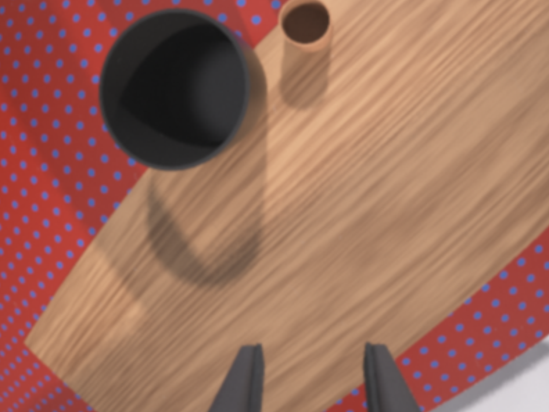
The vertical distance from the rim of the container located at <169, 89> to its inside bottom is 8.3 cm.
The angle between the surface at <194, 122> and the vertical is 90 deg.
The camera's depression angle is 74 deg.
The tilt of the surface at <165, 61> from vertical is 8 deg.
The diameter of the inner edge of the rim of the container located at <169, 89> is 8.2 cm.
